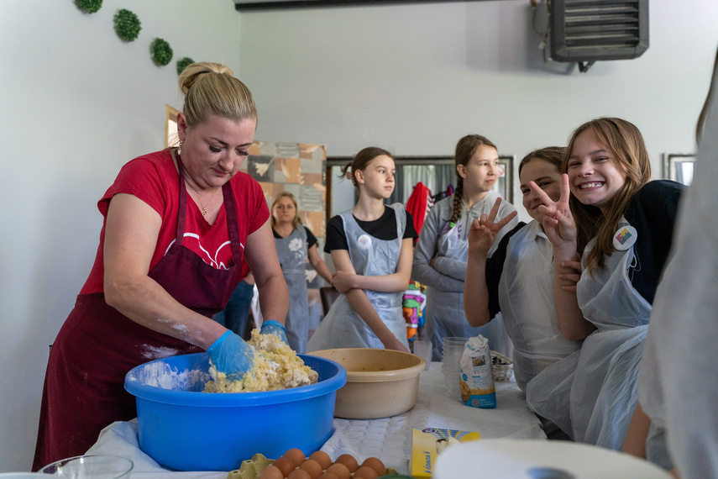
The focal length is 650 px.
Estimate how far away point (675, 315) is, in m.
0.777
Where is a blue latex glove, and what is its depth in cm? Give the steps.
Pixel: (232, 355)
Opposite edges: (217, 339), (246, 371)
Apparent span = √((246 − 217)² + (371 − 339)²) = 43 px
Actual span ≈ 8.9 cm
Depth = focal length × actual span ÷ apparent span = 650 × 8.9 ÷ 43 = 134.5 cm
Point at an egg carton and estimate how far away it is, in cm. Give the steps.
Pixel: (262, 463)
Opposite edges: (230, 471), (406, 476)
Apparent span = √((406 − 230)² + (476 − 471)²) = 176 px
Actual span ≈ 29.7 cm
Depth = focal length × actual span ÷ apparent span = 650 × 29.7 ÷ 176 = 109.7 cm
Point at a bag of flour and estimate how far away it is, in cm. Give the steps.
Pixel: (477, 374)
Opposite edges: (475, 337), (479, 407)
Apparent span = √((479 − 475)² + (407 − 337)²) = 70 px
Actual span ≈ 16.9 cm
Depth = focal length × actual span ÷ apparent span = 650 × 16.9 ÷ 70 = 156.9 cm
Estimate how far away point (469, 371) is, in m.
1.574
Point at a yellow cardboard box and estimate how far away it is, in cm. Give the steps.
Pixel: (433, 447)
Opposite edges: (411, 461), (478, 433)
Apparent span = √((478 − 411)² + (461 − 433)²) = 73 px
Actual span ≈ 13.3 cm
Depth = focal length × actual span ÷ apparent span = 650 × 13.3 ÷ 73 = 118.4 cm
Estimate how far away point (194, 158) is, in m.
1.593
